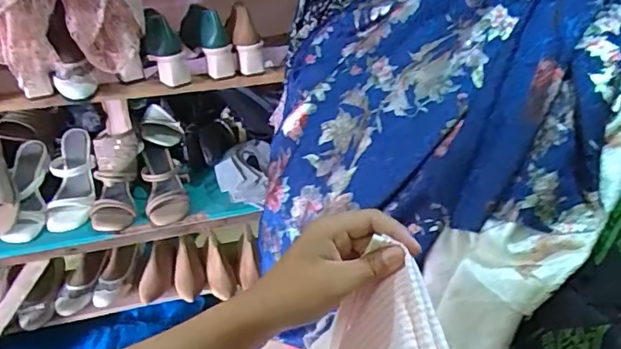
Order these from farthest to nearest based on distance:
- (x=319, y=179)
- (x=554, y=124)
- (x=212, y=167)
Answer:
(x=212, y=167)
(x=319, y=179)
(x=554, y=124)

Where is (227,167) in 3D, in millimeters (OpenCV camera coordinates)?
(-179, -14, 1116)

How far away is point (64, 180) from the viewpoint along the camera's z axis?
1.08 metres

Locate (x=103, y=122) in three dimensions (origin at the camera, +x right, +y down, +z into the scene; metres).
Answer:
(-0.463, -0.116, 1.152)

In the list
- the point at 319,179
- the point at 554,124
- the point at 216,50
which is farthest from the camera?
the point at 216,50

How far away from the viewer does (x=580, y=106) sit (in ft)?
2.11

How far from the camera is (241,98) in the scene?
119.8 centimetres

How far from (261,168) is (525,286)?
2.078 ft

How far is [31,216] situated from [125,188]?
0.19 m

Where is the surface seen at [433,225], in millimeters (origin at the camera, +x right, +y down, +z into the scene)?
(166, 69, 698)

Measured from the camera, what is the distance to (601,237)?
60.4 cm

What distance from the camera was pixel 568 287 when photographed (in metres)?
0.60

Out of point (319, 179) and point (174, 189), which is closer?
point (319, 179)

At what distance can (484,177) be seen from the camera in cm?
65.4

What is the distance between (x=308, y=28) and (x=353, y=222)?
669mm

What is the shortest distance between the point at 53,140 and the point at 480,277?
37.76 inches

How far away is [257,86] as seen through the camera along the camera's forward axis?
1114 millimetres

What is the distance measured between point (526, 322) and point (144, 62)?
85.9 cm

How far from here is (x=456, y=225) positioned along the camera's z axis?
0.67m

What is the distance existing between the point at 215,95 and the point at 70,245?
0.45m

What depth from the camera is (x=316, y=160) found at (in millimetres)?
788

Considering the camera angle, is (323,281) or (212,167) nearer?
(323,281)

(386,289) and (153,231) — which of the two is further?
(153,231)
